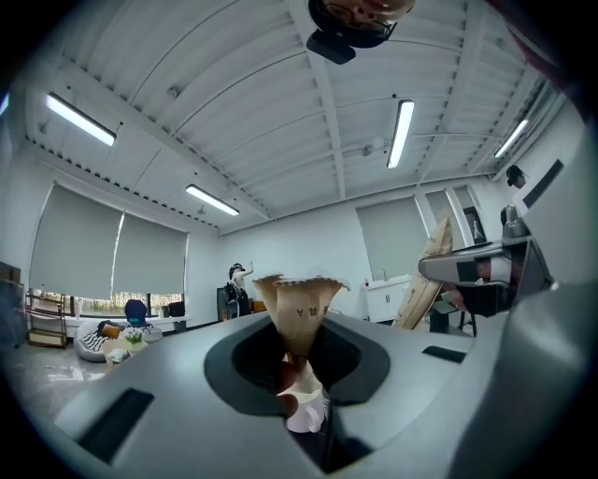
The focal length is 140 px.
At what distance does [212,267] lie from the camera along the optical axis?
12.388ft

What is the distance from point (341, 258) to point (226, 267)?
124.16 inches

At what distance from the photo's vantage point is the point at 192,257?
3.245 metres

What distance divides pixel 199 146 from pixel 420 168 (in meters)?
4.068

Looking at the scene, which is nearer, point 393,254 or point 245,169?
point 245,169

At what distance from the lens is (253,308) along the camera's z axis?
3072 mm

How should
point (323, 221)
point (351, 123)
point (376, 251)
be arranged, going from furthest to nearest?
point (323, 221) → point (376, 251) → point (351, 123)

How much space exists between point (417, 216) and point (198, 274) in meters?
5.626

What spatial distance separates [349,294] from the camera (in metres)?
2.654

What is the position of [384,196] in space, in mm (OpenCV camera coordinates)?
(2061, -1000, 2911)

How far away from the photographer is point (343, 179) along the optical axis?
2372mm

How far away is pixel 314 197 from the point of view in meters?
3.214

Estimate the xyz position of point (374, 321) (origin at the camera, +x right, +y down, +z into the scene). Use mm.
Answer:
(1323, 1390, 2022)

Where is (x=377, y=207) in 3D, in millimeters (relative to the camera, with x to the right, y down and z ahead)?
(1882, -749, 2945)

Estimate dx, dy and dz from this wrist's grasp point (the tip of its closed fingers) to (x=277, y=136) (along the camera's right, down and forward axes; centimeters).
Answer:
(-26.1, -141.7, 149.4)

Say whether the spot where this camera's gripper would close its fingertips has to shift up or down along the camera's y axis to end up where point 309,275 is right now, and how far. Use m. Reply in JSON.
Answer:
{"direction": "down", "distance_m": 0.732}

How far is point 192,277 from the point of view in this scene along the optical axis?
3125mm

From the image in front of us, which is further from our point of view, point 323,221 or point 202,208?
point 323,221

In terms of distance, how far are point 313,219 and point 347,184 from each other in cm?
109.9

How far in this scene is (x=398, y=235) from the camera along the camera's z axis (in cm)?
266.2

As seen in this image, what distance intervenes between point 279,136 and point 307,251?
90.83 inches

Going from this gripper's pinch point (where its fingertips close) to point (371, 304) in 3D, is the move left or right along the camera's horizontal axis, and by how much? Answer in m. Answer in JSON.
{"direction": "right", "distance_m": 1.265}

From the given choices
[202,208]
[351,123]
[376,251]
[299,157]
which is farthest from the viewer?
[376,251]

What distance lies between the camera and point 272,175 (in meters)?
2.338

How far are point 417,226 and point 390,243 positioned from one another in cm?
79.1

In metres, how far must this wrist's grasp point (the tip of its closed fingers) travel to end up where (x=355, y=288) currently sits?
2.959
